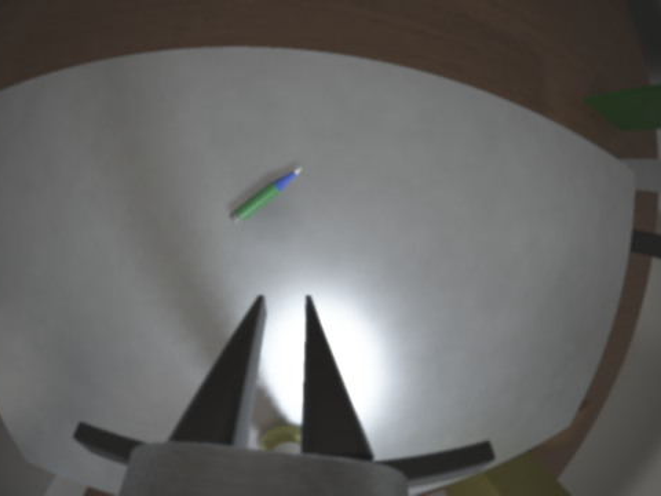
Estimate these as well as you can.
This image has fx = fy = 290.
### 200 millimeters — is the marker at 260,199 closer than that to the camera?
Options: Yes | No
No

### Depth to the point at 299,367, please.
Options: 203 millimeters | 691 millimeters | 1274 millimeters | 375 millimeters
375 millimeters

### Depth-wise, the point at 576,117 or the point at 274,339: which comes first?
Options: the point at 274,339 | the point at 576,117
the point at 274,339

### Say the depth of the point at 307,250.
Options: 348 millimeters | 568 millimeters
348 millimeters

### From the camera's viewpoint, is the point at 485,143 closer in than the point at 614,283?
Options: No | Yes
Yes

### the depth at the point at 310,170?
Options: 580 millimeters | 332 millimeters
332 millimeters

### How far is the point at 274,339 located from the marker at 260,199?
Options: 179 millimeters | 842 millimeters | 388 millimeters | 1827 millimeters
179 millimeters

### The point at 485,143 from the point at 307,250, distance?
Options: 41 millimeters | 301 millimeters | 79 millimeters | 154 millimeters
301 millimeters

